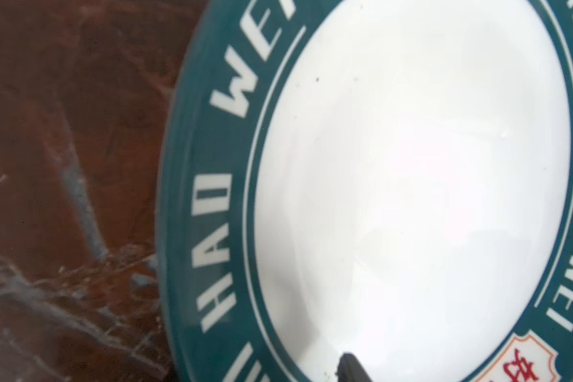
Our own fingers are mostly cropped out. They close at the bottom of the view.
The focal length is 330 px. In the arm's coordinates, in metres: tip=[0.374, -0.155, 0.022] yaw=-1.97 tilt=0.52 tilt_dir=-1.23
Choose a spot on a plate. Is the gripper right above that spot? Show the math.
Plate: at (405, 157)
Spot straight below the gripper: (270, 376)
Error right in the picture ≈ 0.049 m
Error up in the picture ≈ 0.059 m
Picture right, in the arm's axes = (cos(yaw), sin(yaw)) = (cos(-1.97), sin(-1.97)) = (-0.389, -0.921)
Picture up, in the arm's axes = (-sin(yaw), cos(yaw)) = (0.921, -0.389)
Move = error right * picture right + error up * picture up = 0.049 * (-0.389, -0.921) + 0.059 * (0.921, -0.389) = (0.035, -0.068) m
New position = tip + move = (0.374, -0.155) + (0.035, -0.068) = (0.409, -0.223) m
Length of the move = sqrt(0.035^2 + (-0.068)^2) = 0.076 m
Lined up (within 0.02 m)? 0.076 >= 0.02, so no
